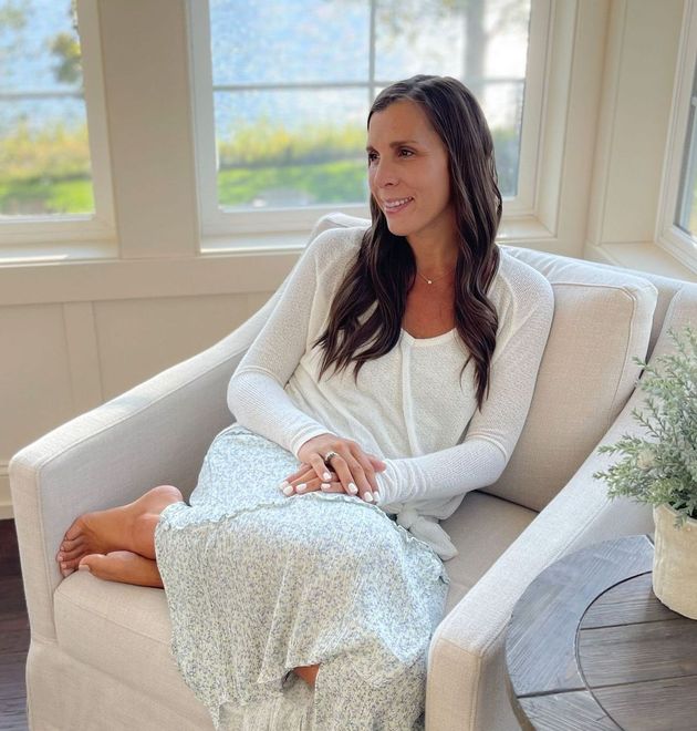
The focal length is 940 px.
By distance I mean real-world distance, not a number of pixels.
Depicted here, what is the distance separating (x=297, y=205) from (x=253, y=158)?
0.57 feet

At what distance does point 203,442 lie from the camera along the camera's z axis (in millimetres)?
1874

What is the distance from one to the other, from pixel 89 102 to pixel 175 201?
0.34 meters

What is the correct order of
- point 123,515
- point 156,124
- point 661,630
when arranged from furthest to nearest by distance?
1. point 156,124
2. point 123,515
3. point 661,630

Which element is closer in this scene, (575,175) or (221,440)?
(221,440)

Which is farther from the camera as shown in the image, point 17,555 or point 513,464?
point 17,555

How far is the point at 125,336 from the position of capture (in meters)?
2.45

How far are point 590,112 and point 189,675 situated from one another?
5.67 ft

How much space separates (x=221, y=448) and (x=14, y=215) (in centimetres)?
116

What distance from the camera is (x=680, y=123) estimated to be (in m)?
2.36

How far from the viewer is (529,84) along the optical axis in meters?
2.52

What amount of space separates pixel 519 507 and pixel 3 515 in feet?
4.92

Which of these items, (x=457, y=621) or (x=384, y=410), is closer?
(x=457, y=621)

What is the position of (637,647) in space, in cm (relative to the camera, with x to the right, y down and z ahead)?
(34, 33, 110)

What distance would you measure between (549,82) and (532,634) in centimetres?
176

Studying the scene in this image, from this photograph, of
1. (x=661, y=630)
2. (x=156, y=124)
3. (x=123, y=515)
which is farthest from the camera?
(x=156, y=124)

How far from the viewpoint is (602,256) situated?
243 centimetres

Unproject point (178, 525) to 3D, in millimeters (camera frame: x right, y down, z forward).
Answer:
(-261, 246, 1449)

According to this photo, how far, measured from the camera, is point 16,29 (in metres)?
2.30

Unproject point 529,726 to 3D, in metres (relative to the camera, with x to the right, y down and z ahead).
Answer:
(0.20, 0.39, 1.02)

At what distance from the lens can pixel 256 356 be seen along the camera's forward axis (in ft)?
5.84

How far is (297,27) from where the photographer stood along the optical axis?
2398mm

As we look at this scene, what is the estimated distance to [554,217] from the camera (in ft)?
8.25
